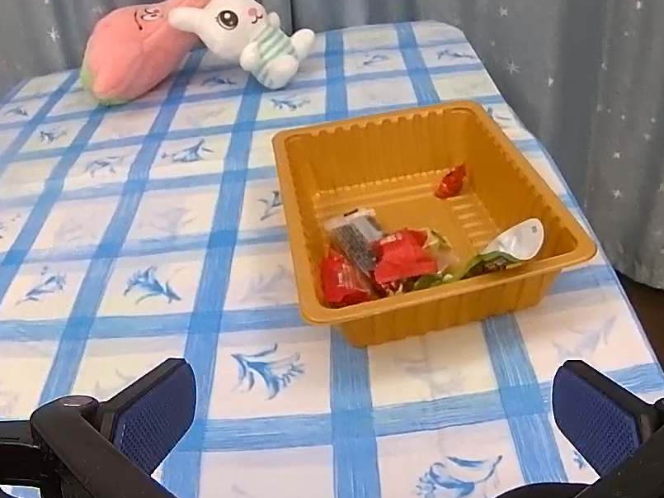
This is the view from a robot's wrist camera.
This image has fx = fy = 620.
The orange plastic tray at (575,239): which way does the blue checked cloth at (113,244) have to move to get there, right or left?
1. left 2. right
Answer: 2. right
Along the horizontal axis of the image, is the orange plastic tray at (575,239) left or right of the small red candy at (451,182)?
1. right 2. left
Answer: 1. right
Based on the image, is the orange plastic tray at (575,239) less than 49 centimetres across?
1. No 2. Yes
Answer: 2. Yes
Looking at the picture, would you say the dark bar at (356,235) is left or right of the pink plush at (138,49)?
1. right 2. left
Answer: 1. right
